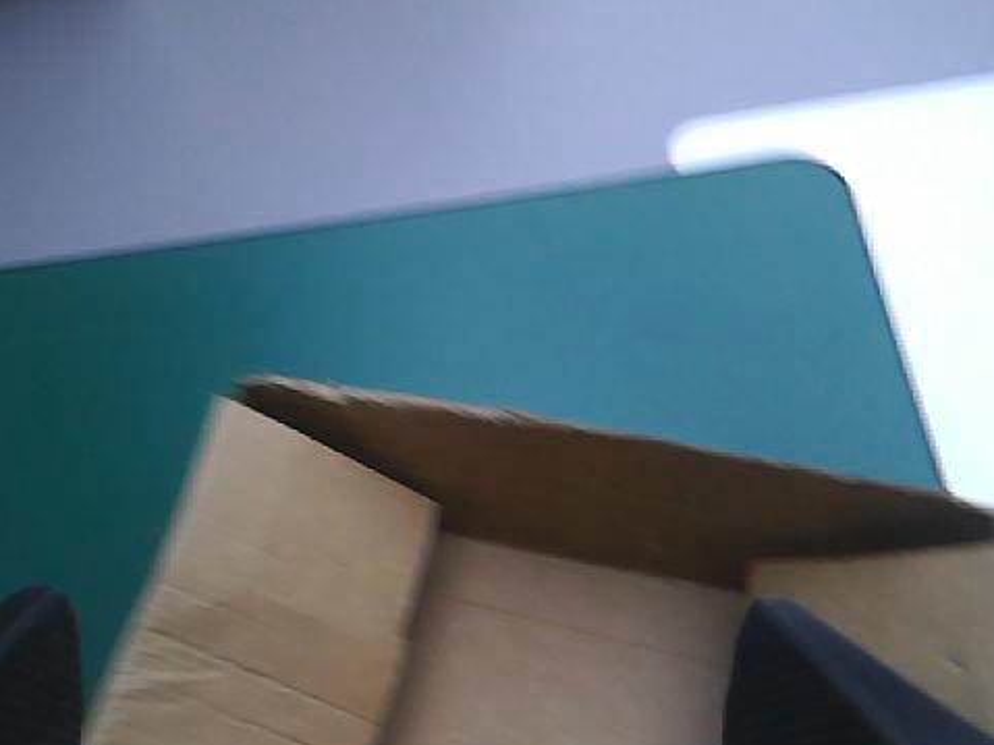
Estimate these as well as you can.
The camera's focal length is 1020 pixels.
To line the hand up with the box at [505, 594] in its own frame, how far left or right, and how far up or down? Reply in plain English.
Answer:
The in-plane displacement from the gripper axis to the box at [505, 594] amounts to 4.7 cm right and 16.8 cm down.
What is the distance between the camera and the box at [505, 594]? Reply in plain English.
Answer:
From where the picture was taken, the box at [505, 594] is about 45.1 cm away.
